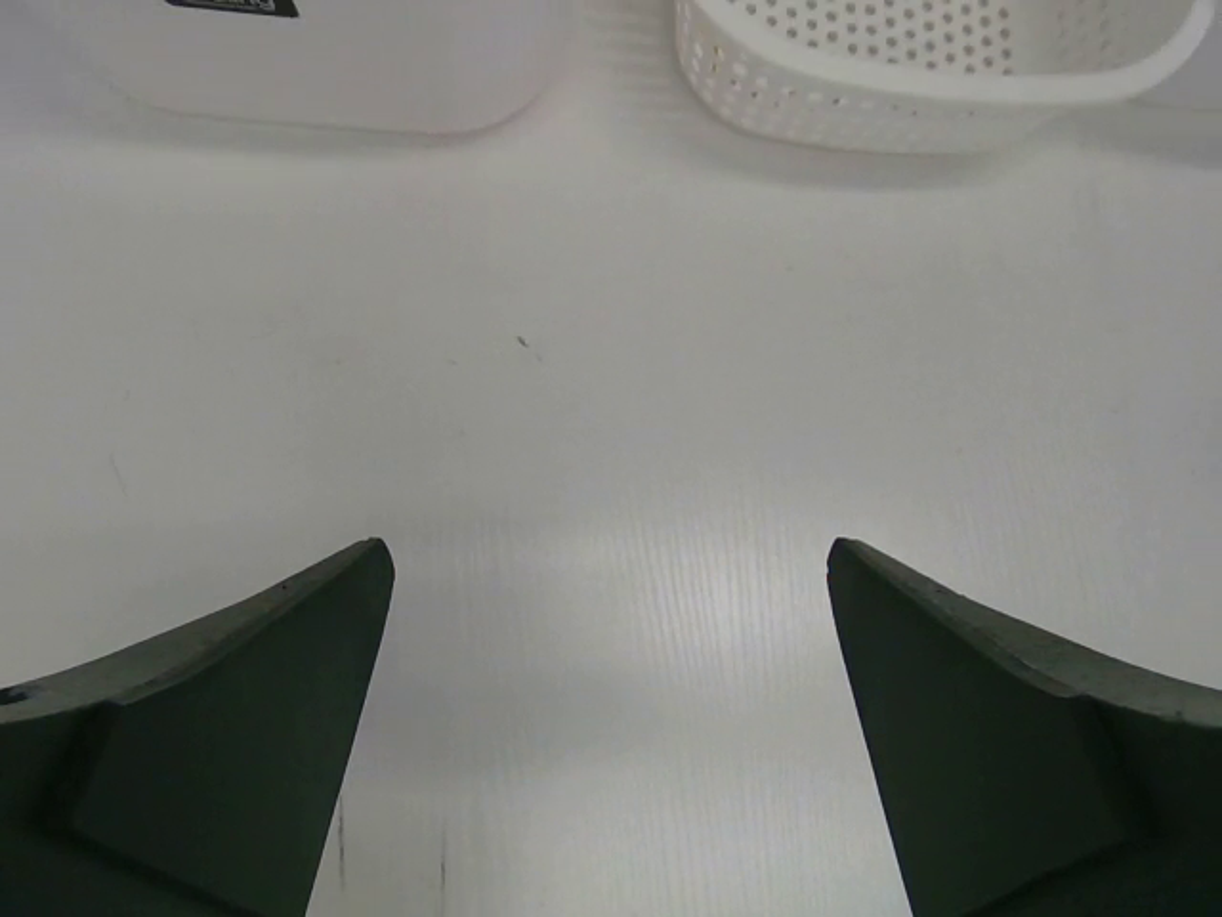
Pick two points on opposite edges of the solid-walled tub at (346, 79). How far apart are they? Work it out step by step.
True size ≈ 19.4 cm
Edge pixels: (98, 68), (556, 68)
Size in the image = 556 - 98 = 458 px
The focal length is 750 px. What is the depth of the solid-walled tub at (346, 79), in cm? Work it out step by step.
Distance = focal length · true size / size in the image = 750 · 19.4 / 458 = 31.8 cm
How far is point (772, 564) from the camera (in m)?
0.342
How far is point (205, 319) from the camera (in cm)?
33.6
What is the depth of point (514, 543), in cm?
33.2
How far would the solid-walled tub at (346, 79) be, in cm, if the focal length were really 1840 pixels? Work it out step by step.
Distance = focal length · true size / size in the image = 1840 · 19.4 / 458 = 77.9 cm
